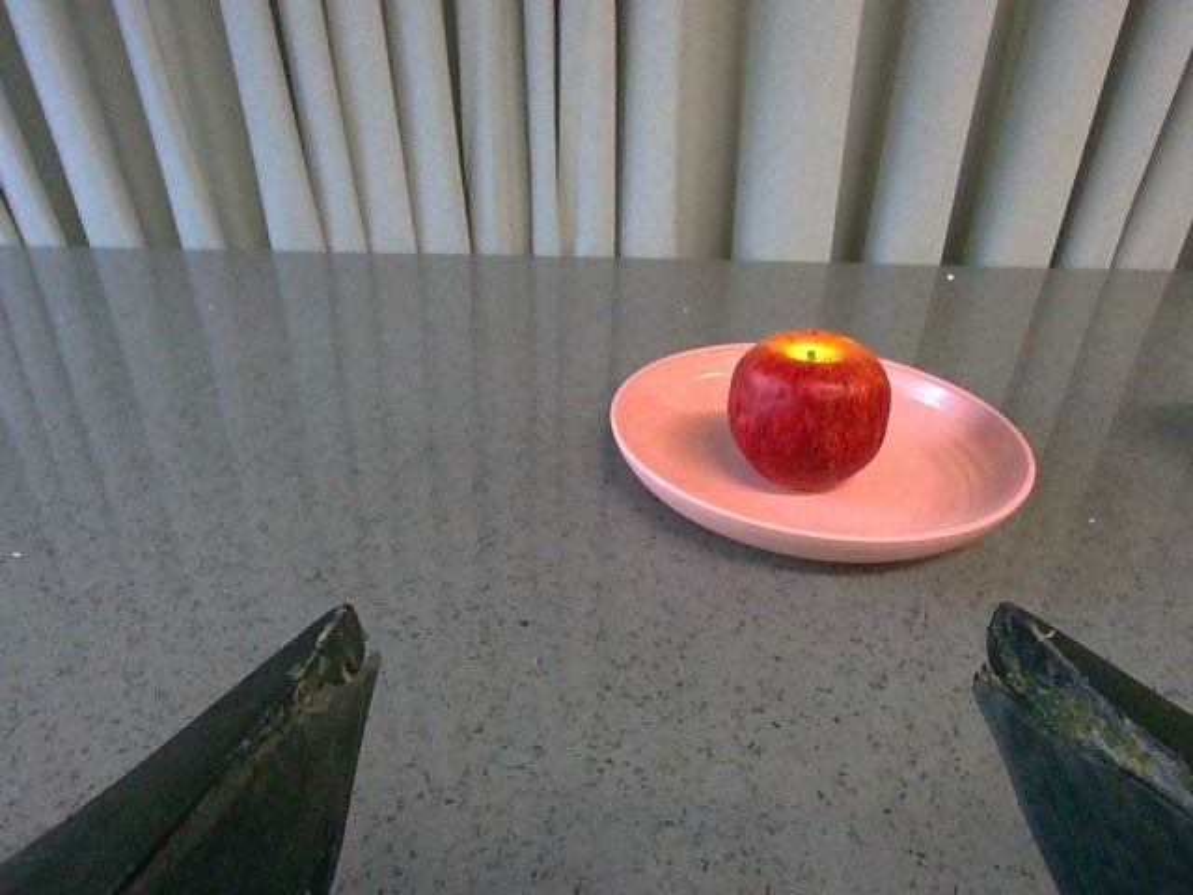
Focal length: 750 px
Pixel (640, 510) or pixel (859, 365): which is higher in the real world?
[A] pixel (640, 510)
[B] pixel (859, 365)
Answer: [B] pixel (859, 365)
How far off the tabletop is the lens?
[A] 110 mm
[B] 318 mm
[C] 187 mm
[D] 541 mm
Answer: [C] 187 mm
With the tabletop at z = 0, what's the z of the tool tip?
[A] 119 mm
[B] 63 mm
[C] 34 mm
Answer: [A] 119 mm
